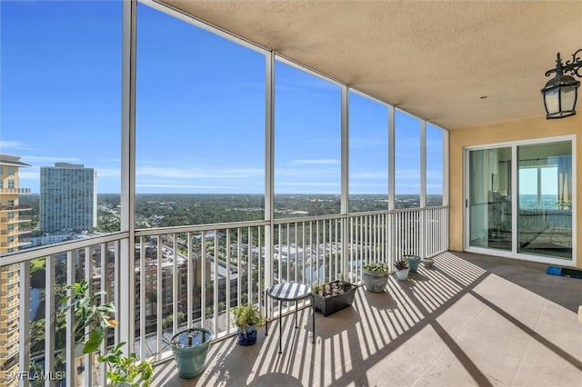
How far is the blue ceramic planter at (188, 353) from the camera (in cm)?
185.9
